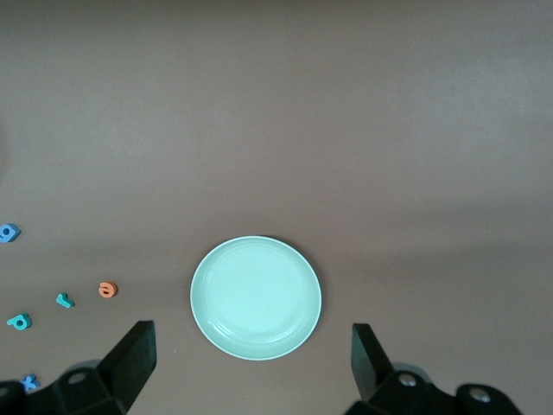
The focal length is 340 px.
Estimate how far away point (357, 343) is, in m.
0.138
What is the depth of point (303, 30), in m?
0.465
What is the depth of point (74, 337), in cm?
55.7
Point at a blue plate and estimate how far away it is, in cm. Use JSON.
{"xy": [256, 290], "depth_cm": 52.1}
